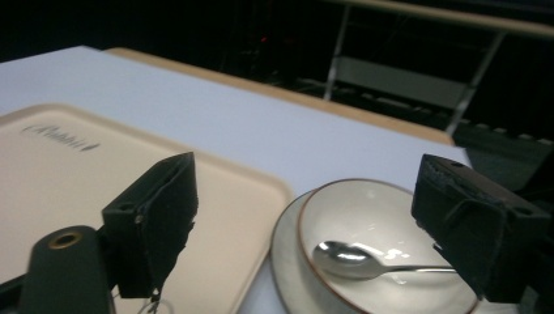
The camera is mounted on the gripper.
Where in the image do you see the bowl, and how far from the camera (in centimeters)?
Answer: column 366, row 221, 23 centimetres
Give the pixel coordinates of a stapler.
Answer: Not in frame
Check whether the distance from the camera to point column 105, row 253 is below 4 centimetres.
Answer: No
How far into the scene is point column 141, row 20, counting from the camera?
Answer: 130 centimetres
